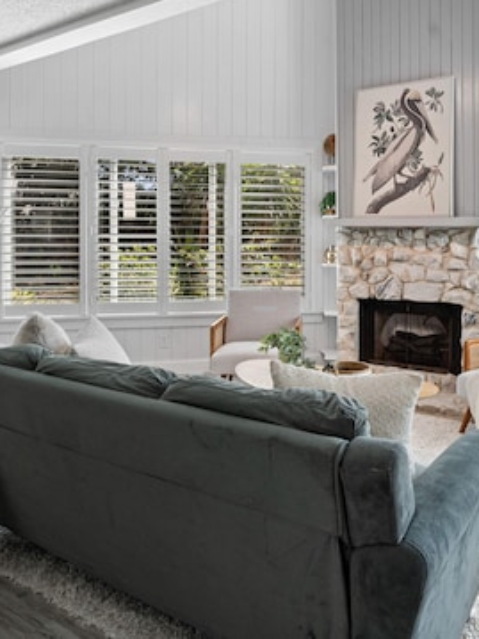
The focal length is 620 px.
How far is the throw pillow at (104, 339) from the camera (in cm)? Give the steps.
Edges: (74, 350), (125, 350)
True span ≈ 27.1 cm
Apparent span = 125 − 74 = 51 px
Depth = focal length × true span ÷ apparent span = 620 × 27.1 ÷ 51 = 329.5 cm
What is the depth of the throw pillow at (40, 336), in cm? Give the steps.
Edges: (13, 338), (74, 352)
True span ≈ 30.8 cm
Apparent span = √((74 − 13)² + (352 − 338)²) = 63 px
Depth = focal length × true span ÷ apparent span = 620 × 30.8 ÷ 63 = 303.1 cm
